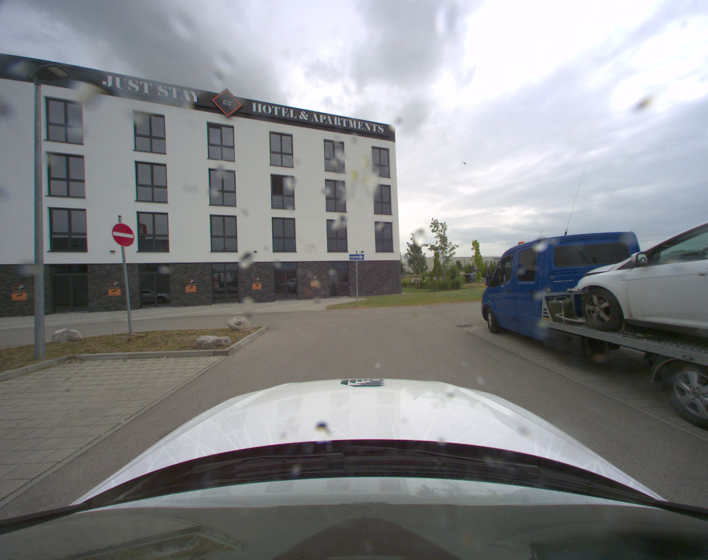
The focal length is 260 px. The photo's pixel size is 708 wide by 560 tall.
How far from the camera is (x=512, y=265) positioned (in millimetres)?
5999

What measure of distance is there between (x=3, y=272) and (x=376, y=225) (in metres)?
23.0

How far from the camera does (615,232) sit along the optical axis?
4998mm

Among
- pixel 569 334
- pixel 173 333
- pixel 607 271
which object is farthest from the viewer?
pixel 173 333

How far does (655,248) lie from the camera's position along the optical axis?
3.21 m

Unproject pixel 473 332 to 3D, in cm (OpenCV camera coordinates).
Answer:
(313, 147, 725)

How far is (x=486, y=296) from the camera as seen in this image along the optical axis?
295 inches

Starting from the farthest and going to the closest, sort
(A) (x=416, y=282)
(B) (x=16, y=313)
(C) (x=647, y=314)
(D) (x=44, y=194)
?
(A) (x=416, y=282), (B) (x=16, y=313), (D) (x=44, y=194), (C) (x=647, y=314)

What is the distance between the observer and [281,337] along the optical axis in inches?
278

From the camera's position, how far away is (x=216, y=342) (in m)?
5.78

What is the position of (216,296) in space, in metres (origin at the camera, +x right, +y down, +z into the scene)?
(-9.96, 1.25, 18.49)

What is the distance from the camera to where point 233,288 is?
1877 cm

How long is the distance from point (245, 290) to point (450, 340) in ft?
52.5

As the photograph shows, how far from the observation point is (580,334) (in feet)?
13.4

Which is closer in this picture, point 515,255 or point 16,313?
point 515,255

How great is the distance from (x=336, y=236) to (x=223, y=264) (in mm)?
8559

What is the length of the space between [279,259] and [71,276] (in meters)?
11.9

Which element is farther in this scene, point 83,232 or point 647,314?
point 83,232

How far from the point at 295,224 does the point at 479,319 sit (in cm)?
1522

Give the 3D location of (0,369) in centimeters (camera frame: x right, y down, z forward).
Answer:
(-619, 154, 456)

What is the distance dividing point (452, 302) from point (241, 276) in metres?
14.1

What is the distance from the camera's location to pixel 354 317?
10.4 meters
